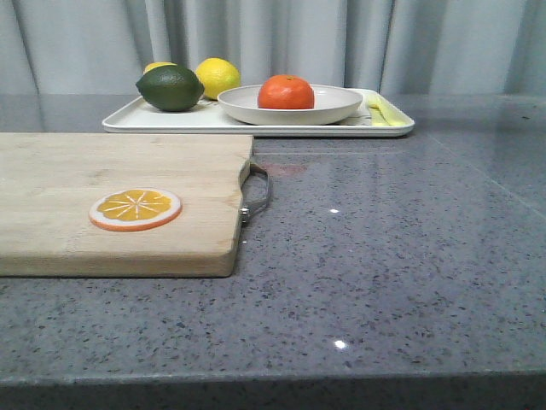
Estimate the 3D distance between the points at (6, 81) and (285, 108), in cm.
54.7
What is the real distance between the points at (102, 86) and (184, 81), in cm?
25.2
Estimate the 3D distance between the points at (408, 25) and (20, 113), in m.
0.700
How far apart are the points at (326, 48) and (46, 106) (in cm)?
51.4
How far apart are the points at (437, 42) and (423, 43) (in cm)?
5.2
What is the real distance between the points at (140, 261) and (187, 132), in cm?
27.7
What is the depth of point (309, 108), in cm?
49.3
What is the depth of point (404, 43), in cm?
73.4
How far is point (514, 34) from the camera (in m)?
0.737
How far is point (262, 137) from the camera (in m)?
0.489
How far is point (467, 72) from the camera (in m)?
0.782
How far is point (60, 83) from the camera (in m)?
0.753
